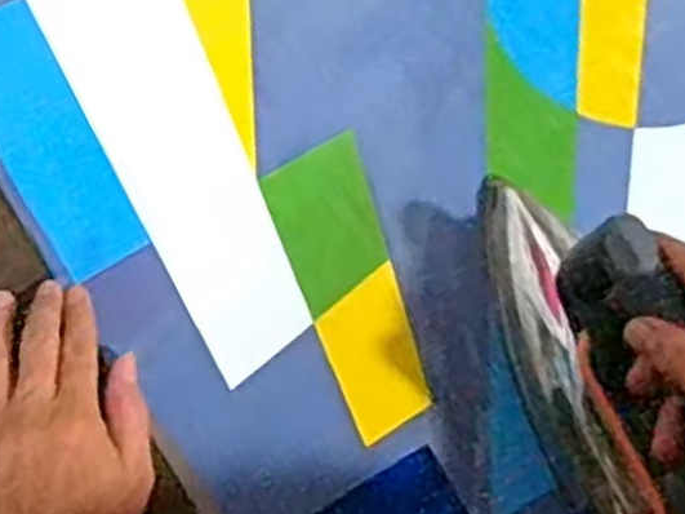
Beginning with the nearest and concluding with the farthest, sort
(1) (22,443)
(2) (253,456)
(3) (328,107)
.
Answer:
(1) (22,443) < (2) (253,456) < (3) (328,107)

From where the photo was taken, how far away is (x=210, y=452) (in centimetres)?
54.1

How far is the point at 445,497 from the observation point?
21.95 inches

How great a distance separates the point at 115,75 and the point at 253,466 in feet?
0.82

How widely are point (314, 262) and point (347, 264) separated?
0.02 m

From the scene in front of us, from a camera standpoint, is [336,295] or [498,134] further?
[498,134]

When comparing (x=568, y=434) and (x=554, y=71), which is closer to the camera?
(x=568, y=434)

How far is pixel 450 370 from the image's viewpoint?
1.903 feet

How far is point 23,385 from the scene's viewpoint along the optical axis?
1.636ft

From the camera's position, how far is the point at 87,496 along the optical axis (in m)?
0.48

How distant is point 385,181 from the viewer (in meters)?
0.61

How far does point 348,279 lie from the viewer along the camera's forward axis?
1.929 feet

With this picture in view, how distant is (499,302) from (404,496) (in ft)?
0.41

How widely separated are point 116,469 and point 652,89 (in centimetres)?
40.9

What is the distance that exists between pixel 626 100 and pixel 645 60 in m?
0.03

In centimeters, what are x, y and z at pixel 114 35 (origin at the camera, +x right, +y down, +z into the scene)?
(-14.2, -13.8, 61.4)

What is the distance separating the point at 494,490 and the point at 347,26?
29.5cm

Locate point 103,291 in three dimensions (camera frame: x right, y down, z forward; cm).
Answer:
(-13.5, 2.0, 56.1)

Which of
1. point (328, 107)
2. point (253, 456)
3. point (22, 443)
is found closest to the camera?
point (22, 443)

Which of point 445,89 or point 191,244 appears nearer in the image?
point 191,244

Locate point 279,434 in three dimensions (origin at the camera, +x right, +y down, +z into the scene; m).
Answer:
(-0.035, 0.097, 0.552)

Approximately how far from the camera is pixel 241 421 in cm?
55.2

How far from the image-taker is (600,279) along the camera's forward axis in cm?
53.7
